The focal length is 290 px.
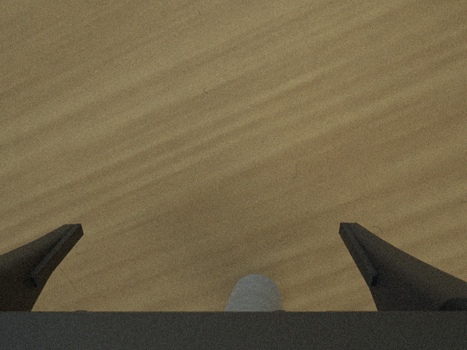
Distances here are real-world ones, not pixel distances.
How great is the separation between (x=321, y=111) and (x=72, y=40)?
12.8cm

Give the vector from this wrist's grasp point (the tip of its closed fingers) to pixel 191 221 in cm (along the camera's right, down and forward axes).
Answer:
(-1.1, 0.3, 3.2)

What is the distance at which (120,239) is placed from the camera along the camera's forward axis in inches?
5.58

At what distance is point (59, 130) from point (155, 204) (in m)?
0.063

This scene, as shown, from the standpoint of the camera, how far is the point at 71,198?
14.6 centimetres

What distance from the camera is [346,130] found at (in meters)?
0.127

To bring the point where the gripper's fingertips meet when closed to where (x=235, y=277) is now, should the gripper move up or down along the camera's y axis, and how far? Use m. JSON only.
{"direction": "down", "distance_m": 0.027}

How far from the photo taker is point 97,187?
5.68 inches

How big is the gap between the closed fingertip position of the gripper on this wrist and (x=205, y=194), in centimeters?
3.3

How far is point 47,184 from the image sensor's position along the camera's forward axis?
0.148 m

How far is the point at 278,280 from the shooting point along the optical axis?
0.427 ft

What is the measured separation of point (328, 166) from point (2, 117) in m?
0.166

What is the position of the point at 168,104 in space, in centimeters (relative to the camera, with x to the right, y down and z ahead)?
(-3.1, -3.4, 14.0)

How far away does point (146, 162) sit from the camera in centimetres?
14.1

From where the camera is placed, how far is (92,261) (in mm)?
144

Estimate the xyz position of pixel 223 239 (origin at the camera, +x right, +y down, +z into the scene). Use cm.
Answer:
(-0.5, 3.0, 13.4)

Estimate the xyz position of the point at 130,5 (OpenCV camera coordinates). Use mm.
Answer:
(-51, -83, 144)

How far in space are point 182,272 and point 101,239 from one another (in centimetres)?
4.3

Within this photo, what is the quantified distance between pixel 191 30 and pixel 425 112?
11.0 cm

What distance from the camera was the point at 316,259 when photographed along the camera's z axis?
12.8cm

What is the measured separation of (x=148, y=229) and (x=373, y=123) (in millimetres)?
112
